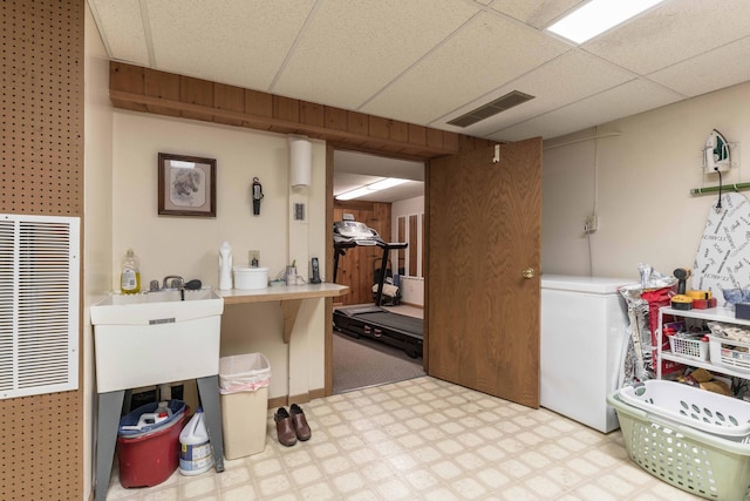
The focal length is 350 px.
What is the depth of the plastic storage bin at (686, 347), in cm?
216.8
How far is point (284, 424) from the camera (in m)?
2.24
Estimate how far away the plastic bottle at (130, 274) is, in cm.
211.1
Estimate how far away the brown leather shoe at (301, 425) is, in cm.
228.5
